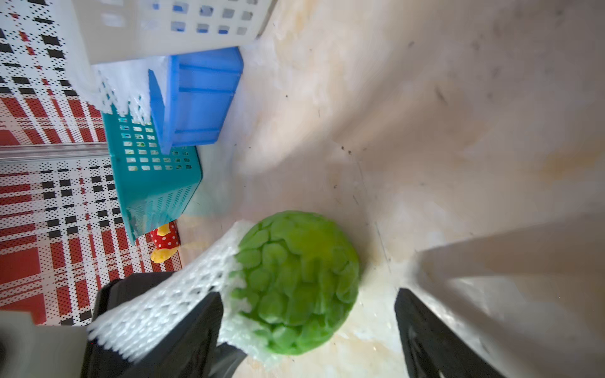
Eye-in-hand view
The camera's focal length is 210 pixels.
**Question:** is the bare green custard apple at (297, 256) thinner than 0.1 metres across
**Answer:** yep

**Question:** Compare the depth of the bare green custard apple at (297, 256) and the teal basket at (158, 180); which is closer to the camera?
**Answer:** the bare green custard apple

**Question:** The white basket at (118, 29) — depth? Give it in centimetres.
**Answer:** roughly 10.6 centimetres

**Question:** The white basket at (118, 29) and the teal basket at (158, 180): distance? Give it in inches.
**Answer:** roughly 8.8 inches

